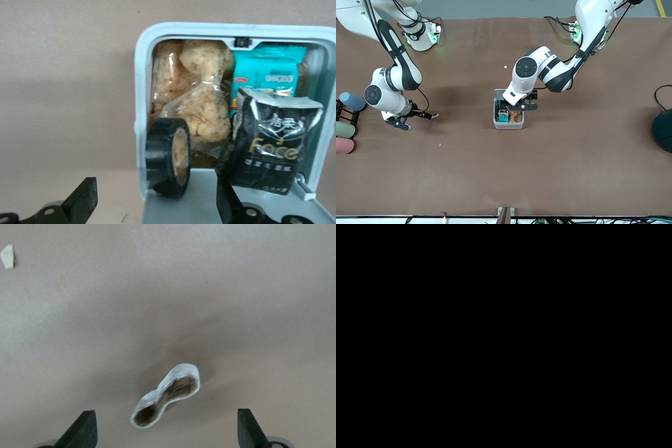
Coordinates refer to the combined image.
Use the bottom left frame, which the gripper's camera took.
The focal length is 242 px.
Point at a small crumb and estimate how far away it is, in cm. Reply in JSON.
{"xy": [7, 256], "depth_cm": 18.9}
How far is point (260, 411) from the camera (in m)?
0.219
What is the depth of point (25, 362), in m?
0.215
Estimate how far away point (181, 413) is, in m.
0.223
